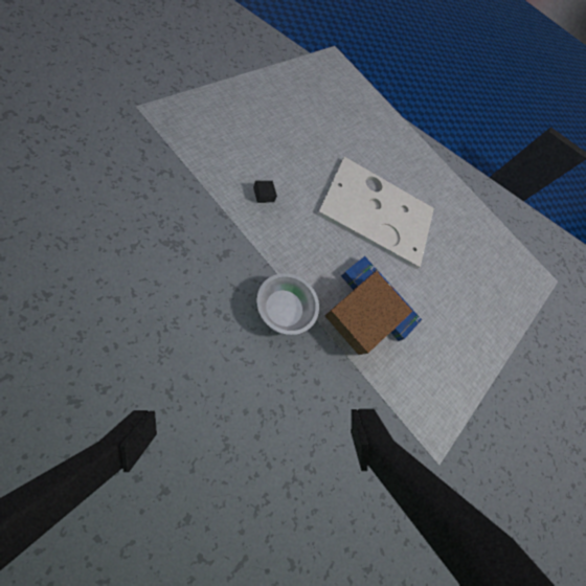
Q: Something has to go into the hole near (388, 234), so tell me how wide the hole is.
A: 0.041 m
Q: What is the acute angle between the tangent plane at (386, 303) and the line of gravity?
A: 77°
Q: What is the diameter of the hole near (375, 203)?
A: 0.022 m
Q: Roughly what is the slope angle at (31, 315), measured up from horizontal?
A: 0°
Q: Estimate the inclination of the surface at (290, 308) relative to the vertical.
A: 90°
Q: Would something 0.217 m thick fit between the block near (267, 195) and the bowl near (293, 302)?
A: no
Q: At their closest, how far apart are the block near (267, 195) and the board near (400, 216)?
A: 0.068 m
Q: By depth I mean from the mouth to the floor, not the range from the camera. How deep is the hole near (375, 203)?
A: 0.007 m
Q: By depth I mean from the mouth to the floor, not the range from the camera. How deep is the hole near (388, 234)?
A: 0.003 m
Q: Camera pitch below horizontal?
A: 61°
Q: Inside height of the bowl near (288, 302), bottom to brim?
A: 0.019 m
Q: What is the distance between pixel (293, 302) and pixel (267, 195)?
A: 0.160 m
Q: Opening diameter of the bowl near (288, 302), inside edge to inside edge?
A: 0.071 m
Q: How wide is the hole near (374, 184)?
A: 0.032 m
